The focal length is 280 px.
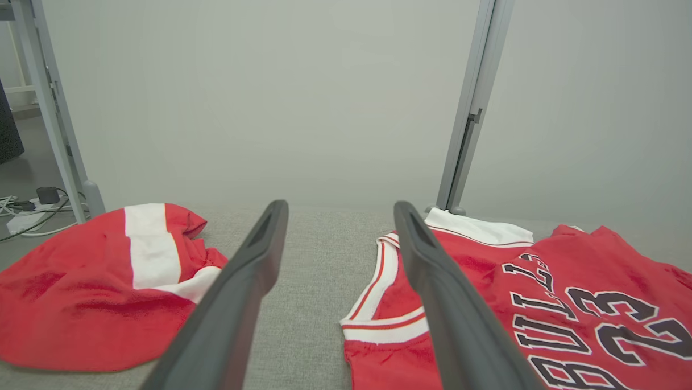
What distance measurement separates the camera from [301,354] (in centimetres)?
22.0

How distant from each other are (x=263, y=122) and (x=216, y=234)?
1.286 ft

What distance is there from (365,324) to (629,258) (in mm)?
348

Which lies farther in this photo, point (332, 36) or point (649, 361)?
point (332, 36)

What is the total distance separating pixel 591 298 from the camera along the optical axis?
273mm

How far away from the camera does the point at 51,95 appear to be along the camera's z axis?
721 millimetres

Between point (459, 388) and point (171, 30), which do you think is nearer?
point (459, 388)

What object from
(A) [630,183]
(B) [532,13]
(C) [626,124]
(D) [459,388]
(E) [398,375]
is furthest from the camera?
(A) [630,183]

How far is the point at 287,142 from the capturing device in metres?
0.700

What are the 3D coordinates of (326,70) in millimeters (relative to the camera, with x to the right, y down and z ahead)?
(-45, -279, 625)

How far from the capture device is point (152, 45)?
61.5 cm

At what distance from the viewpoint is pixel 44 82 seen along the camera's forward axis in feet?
2.312

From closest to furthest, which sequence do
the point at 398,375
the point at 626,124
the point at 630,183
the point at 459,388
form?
1. the point at 459,388
2. the point at 398,375
3. the point at 626,124
4. the point at 630,183

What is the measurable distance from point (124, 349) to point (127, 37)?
0.706m

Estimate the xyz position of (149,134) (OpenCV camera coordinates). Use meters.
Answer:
(-0.504, -0.154, 0.707)

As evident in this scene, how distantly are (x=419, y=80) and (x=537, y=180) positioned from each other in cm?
40.9

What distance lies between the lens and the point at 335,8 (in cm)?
57.3

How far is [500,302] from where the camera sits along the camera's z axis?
0.240 m

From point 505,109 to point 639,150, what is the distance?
37.7 centimetres

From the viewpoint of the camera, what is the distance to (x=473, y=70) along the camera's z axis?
61.5cm

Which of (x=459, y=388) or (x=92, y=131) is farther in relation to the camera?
(x=92, y=131)

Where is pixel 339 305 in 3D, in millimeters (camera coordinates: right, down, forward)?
(-6, 104, 264)

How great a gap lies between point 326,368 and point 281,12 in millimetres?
647
